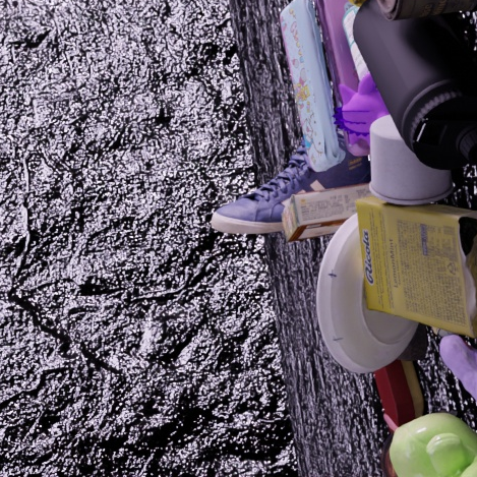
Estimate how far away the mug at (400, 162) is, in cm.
94.0
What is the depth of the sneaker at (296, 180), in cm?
124.4
